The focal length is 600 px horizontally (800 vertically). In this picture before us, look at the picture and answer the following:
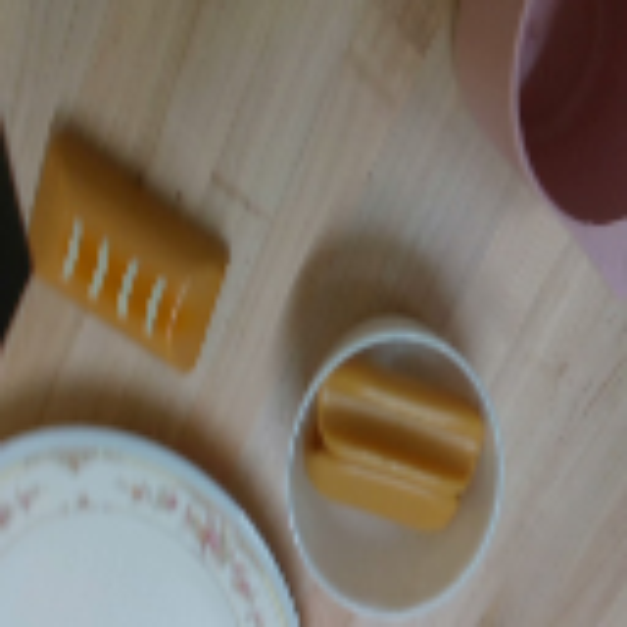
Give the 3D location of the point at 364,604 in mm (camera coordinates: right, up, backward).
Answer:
(25, -111, -307)

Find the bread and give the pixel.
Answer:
(124, 247)

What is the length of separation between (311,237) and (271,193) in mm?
27

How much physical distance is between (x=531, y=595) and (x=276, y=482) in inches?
6.31

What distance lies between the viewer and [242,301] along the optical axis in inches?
13.09

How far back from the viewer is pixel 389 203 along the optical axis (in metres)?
0.315

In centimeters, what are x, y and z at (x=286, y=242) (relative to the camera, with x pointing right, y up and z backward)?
(-1.5, 2.8, -32.3)

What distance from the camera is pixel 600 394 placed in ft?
1.091

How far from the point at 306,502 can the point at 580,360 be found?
15.8 cm

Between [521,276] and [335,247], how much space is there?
0.099 m

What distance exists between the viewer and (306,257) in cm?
32.4

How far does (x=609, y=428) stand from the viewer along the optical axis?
13.27 inches

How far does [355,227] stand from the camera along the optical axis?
319mm

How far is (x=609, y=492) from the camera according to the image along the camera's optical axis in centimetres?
34.7

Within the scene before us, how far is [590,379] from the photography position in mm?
331
